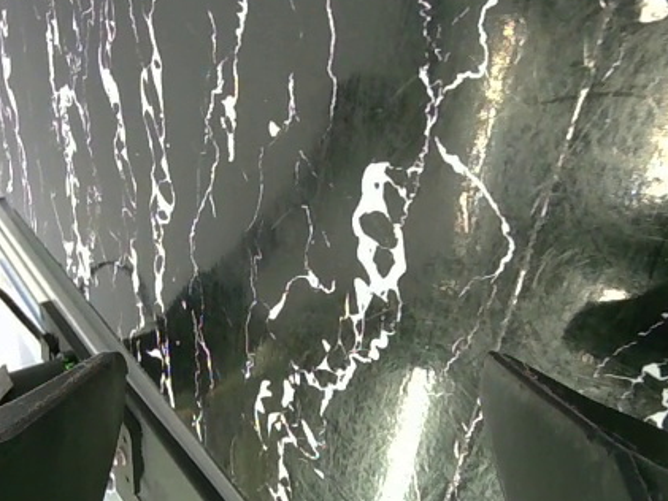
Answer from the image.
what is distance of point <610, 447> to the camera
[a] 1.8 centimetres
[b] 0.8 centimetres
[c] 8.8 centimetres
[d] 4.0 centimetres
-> [c] 8.8 centimetres
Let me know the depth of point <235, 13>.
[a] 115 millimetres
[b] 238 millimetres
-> [b] 238 millimetres
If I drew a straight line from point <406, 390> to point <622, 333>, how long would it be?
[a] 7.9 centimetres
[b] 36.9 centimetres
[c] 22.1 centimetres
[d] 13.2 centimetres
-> [a] 7.9 centimetres
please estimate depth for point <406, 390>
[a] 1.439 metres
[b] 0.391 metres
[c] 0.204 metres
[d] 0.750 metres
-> [c] 0.204 metres
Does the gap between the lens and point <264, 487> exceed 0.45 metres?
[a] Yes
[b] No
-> [b] No
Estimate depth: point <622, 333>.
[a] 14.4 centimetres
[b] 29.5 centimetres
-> [a] 14.4 centimetres
